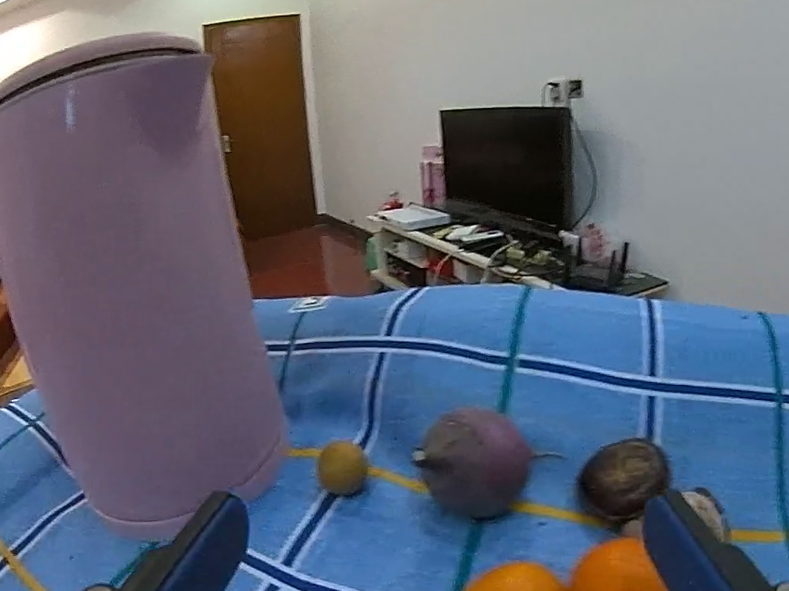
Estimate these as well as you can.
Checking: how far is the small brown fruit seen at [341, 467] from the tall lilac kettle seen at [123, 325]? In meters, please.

0.12 m.

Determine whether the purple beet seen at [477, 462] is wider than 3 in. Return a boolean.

False

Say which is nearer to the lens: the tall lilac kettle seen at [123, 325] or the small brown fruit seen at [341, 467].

The tall lilac kettle.

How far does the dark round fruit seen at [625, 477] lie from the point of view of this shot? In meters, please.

0.20 m.

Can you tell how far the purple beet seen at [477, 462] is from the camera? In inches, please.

8 in.

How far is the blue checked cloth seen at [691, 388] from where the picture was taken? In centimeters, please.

24 cm.

